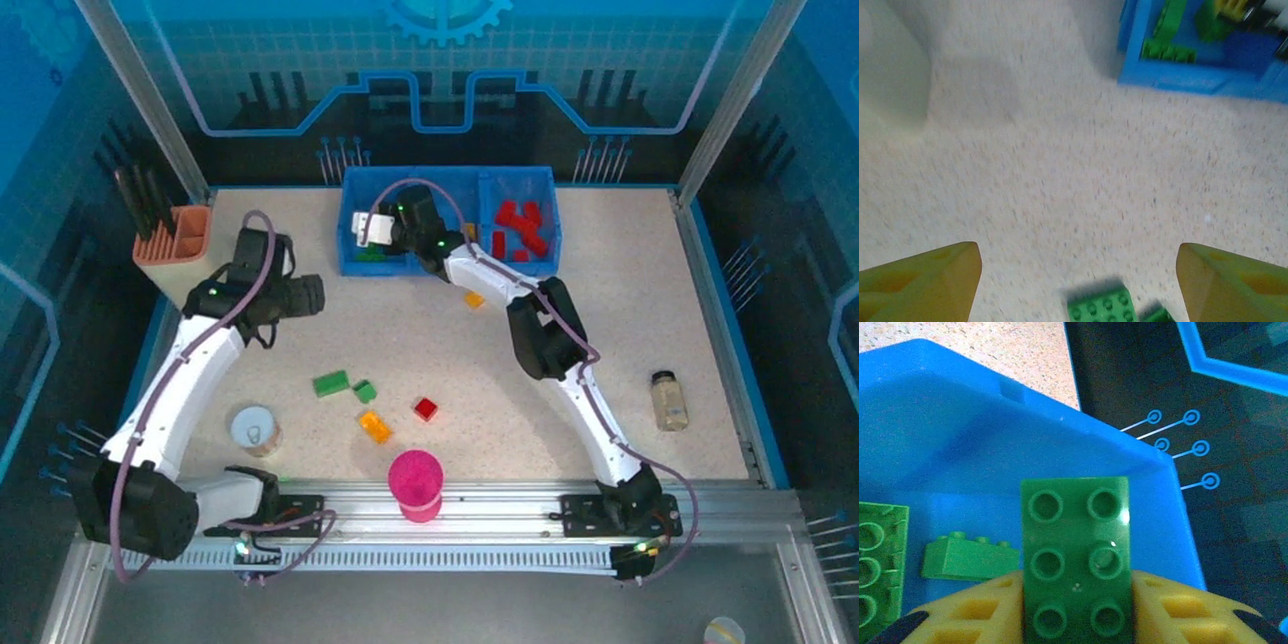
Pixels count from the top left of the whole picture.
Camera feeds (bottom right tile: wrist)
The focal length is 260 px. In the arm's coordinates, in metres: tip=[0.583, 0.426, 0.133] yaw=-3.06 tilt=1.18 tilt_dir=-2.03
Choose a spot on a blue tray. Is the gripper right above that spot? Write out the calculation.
Blue tray: at (959, 423)
Going straight down, the gripper lands at: (935, 595)
Gap right in the image ~ -0.046 m (measured in the arm's xy plane; from this camera angle, the point appears right of the landing spot)
Gap up in the image ~ 0.053 m
Image right, in the arm's axes = (cos(yaw), sin(yaw)) = (cos(-3.06), sin(-3.06)) = (-0.997, -0.082)
Image up, in the arm's axes = (-sin(yaw), cos(yaw)) = (0.082, -0.997)
Move = gap right * image right + gap up * image up = -0.046 * (-0.997, -0.082) + 0.053 * (0.082, -0.997) = (0.050, -0.049) m
New position = tip + move = (0.583, 0.426) + (0.050, -0.049) = (0.633, 0.377) m
Distance to move = sqrt(0.050**2 + (-0.049)**2) = 0.070 m
Lined up (within 0.02 m)? 0.070 >= 0.02, so no
